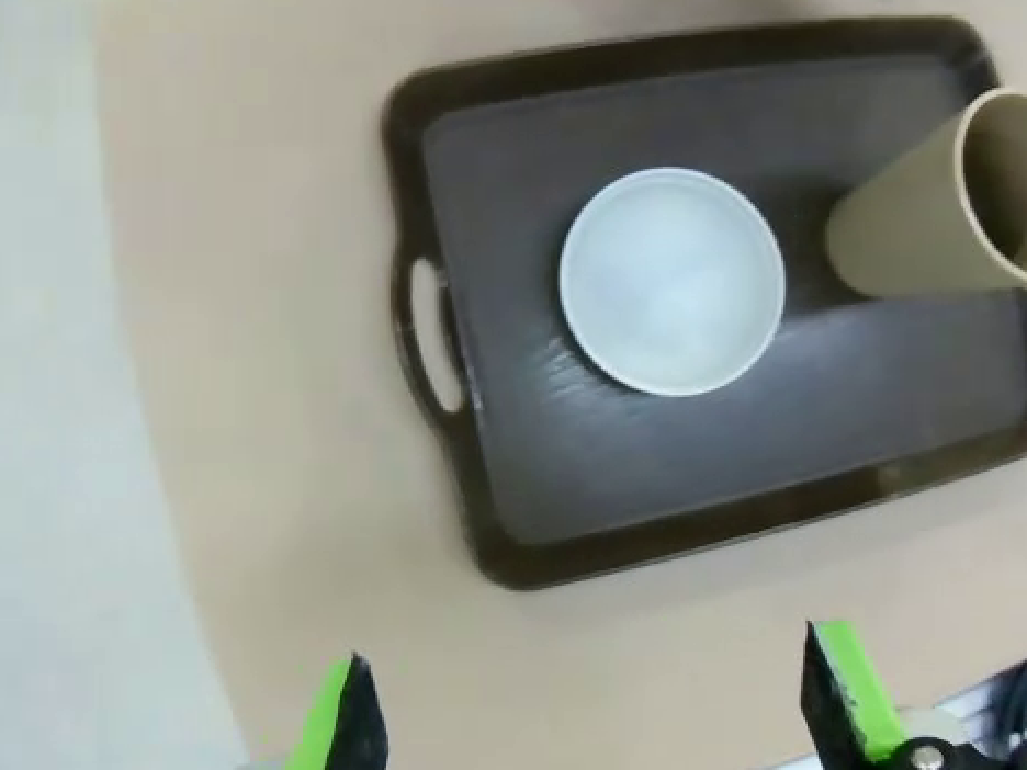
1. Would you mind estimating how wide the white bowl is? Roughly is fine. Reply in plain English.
Measured across, the white bowl comes to 13 cm.
